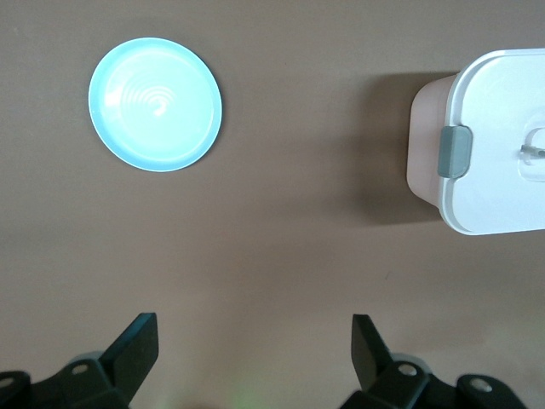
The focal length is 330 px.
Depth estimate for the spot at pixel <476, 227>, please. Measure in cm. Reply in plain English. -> Seen from the camera, the spot at pixel <476, 227> lies at a depth of 44.7 centimeters.
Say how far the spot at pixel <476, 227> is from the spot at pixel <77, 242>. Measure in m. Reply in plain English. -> Going straight from the spot at pixel <476, 227> to the spot at pixel <77, 242> covers 0.597 meters.
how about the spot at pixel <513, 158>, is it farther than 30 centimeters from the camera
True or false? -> true
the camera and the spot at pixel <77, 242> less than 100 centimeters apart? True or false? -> true
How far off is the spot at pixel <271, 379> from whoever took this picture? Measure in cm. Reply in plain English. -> The range from the camera to the spot at pixel <271, 379> is 65.5 centimeters.
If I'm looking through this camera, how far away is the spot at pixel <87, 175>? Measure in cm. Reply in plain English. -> The spot at pixel <87, 175> is at a depth of 50.2 centimeters.
